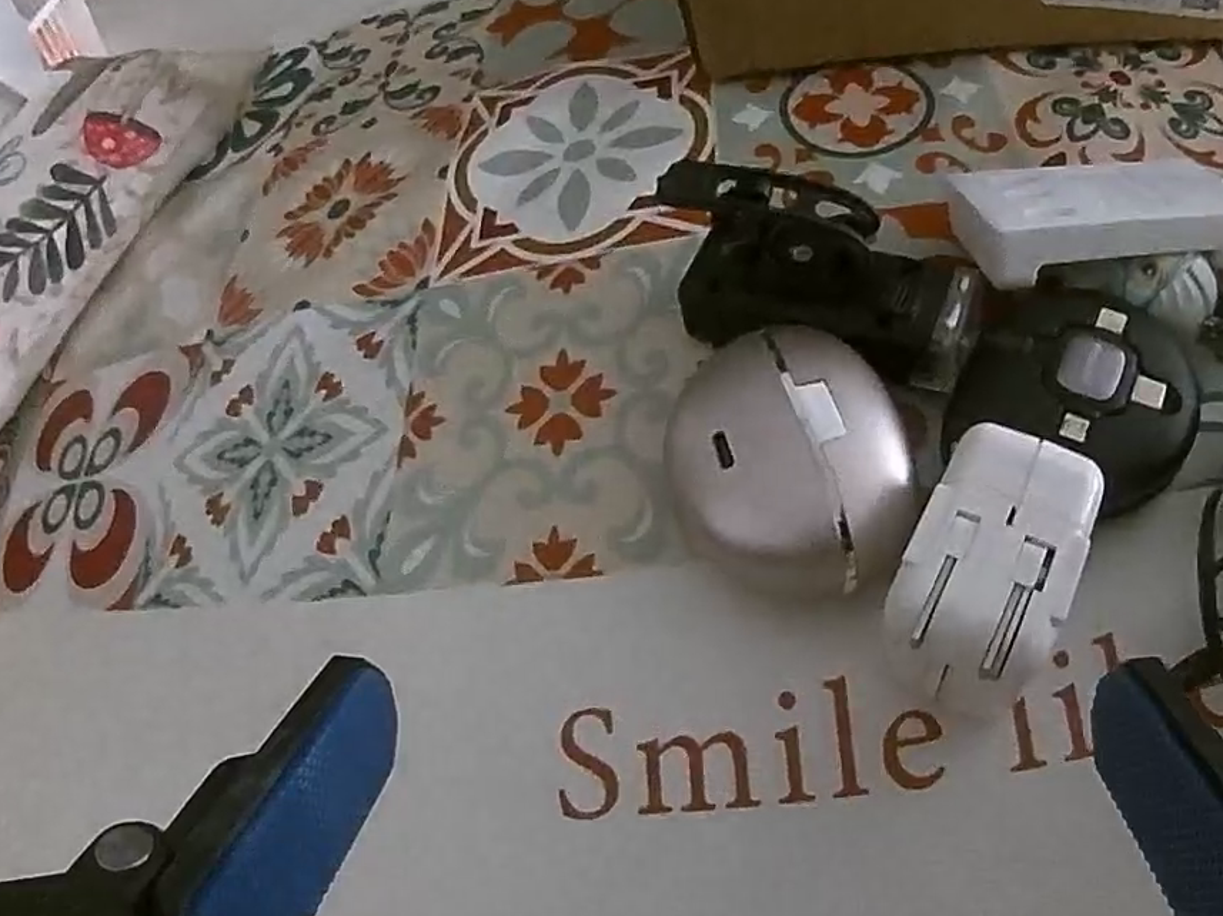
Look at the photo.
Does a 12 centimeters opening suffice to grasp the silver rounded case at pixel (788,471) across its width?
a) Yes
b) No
a
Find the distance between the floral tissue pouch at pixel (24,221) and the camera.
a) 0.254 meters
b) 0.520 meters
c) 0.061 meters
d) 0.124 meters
a
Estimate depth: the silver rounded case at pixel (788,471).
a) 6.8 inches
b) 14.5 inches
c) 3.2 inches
a
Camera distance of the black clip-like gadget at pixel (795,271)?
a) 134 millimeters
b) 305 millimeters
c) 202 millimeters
c
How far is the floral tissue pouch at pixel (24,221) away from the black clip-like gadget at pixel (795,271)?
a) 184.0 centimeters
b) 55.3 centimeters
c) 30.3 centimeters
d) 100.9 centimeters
c
